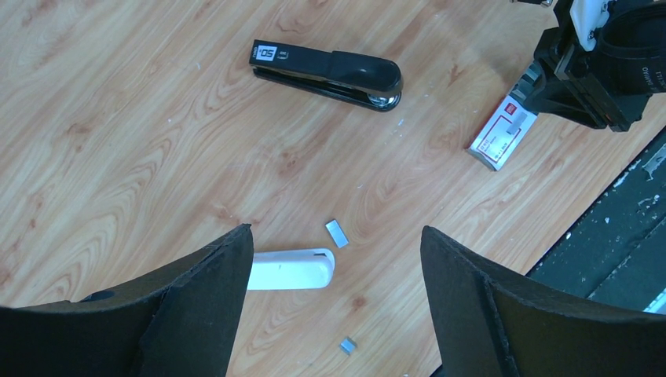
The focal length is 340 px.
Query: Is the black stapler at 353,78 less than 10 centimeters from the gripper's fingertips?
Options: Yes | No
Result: No
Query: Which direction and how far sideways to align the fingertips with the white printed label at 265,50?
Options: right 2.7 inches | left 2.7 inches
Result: left 2.7 inches
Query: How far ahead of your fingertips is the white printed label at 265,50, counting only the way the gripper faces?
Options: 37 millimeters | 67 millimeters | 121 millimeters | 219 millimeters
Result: 219 millimeters
